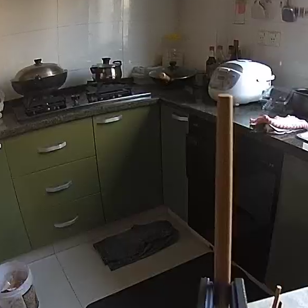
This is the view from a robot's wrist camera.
Query: What is the distance between the camera and the pale chopstick at x=222, y=202? Measure in m.
Result: 0.12
Query: I want to know how far point x=121, y=84 is from the camera. Measure in m.
Result: 1.96
Query: Please tell me the depth of point x=284, y=241 as seen from the camera. Measure in m.
Result: 1.17
Query: Say which is more distant from the camera: point x=78, y=86 or point x=256, y=202.
Result: point x=78, y=86
